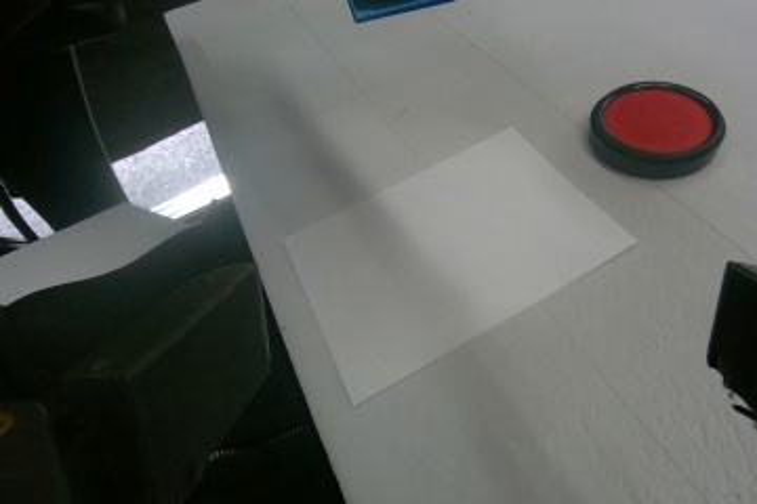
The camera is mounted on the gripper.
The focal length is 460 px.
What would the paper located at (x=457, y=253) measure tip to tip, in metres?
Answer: 0.147 metres
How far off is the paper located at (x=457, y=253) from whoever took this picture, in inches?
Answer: 8.9 inches
